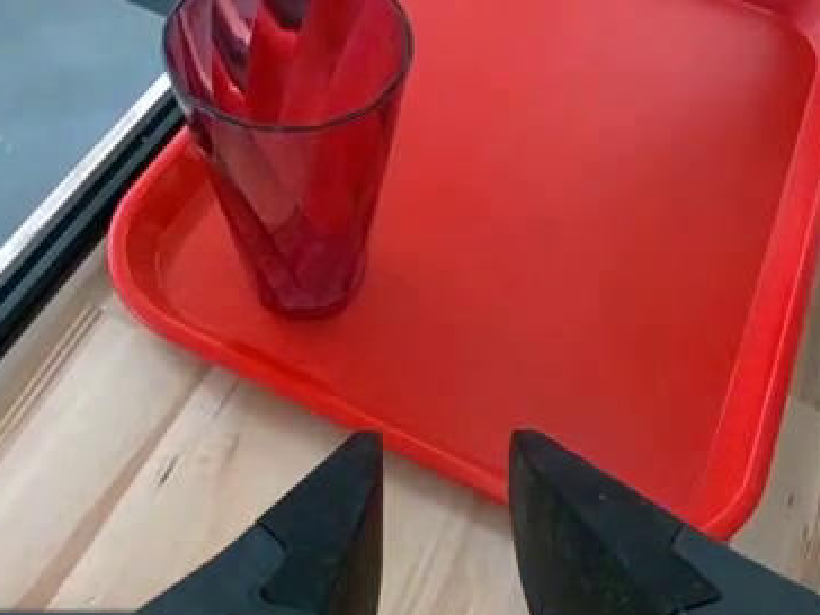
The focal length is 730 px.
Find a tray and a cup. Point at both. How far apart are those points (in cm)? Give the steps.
Tray: pixel (575, 309), depth ≈ 40.3 cm
Cup: pixel (284, 32), depth ≈ 30.1 cm
Difference across the image ≈ 18.3 cm
Depth difference = 40.3 - 30.1 = 10.2 cm
Total distance = sqrt(difference across the image^2 + depth difference^2) = sqrt(18.3^2 + 10.2^2) = 21.0 cm
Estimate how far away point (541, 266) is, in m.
0.415
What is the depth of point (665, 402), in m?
0.380
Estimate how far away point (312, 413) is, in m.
0.365
